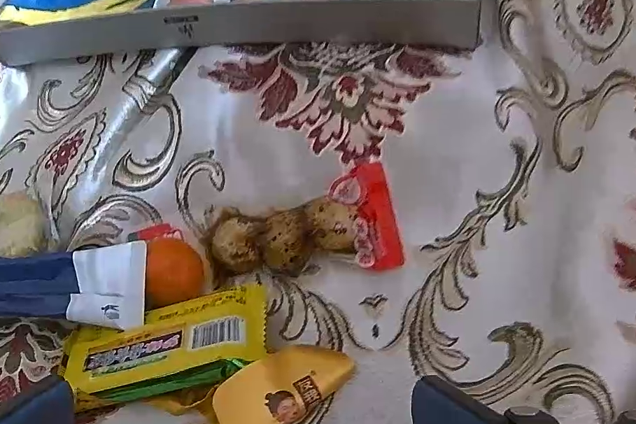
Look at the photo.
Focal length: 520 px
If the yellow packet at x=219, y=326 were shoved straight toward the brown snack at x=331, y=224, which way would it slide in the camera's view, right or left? right
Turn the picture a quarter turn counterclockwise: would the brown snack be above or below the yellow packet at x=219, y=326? above
